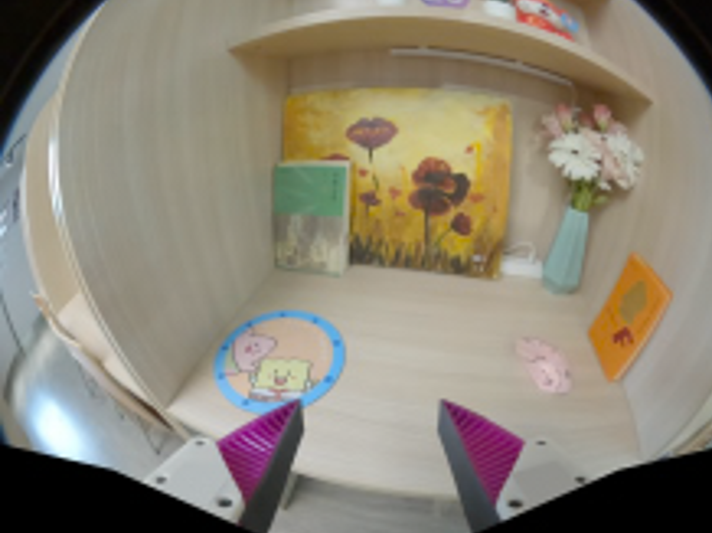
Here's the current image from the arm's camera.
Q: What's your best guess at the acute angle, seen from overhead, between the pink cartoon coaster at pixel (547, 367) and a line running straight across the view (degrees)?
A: 70
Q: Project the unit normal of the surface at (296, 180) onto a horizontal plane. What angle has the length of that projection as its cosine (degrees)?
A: 13
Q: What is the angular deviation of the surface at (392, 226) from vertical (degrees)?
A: 12
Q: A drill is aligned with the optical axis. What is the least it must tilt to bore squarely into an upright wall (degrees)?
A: 30
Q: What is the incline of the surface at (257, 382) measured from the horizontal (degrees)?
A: 0
